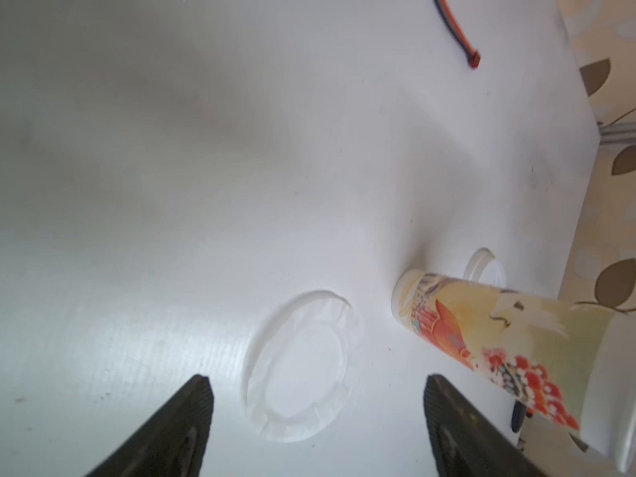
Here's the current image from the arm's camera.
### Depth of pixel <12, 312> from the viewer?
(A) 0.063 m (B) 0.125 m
B

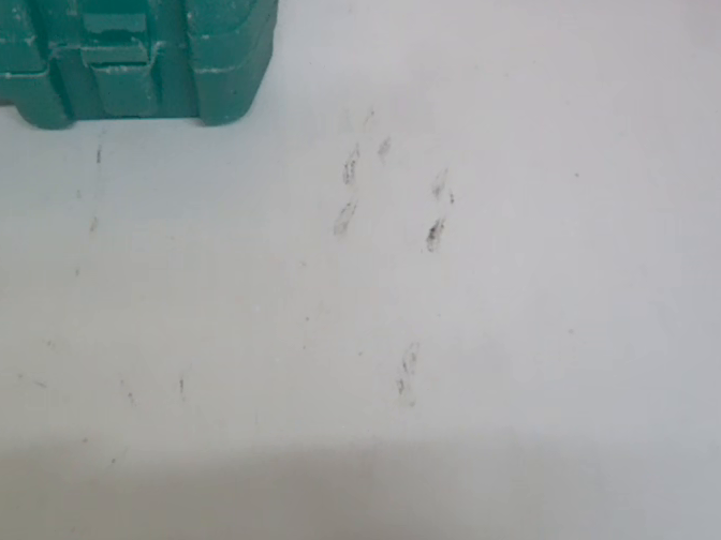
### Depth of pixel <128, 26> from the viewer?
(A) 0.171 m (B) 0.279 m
A

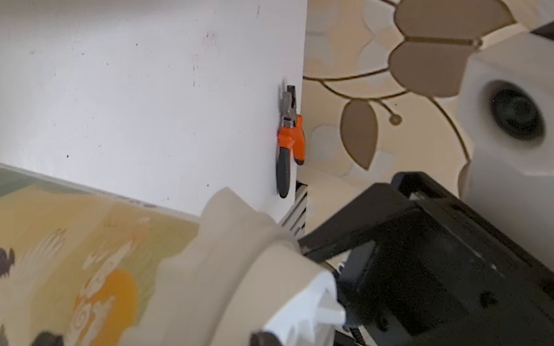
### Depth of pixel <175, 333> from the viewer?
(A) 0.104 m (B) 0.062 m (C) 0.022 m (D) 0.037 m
A

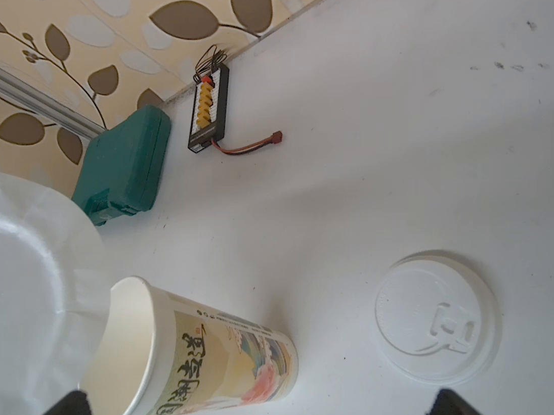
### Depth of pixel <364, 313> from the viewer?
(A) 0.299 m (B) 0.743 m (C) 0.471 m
A

